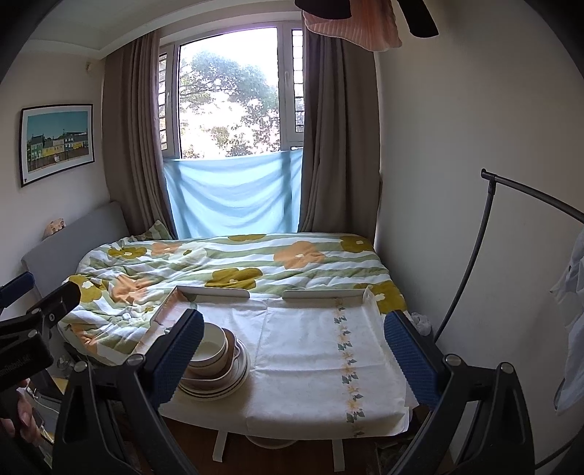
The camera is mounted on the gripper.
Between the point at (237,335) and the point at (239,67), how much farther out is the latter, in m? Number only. 0.82
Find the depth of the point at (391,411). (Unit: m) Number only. 0.31
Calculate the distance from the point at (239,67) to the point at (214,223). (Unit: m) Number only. 1.35
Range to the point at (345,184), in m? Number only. 1.51
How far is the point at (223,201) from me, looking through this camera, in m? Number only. 1.67
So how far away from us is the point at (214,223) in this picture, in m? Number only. 1.72
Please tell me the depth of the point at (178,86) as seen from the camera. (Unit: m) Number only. 1.36
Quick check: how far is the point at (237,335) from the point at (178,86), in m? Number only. 2.01
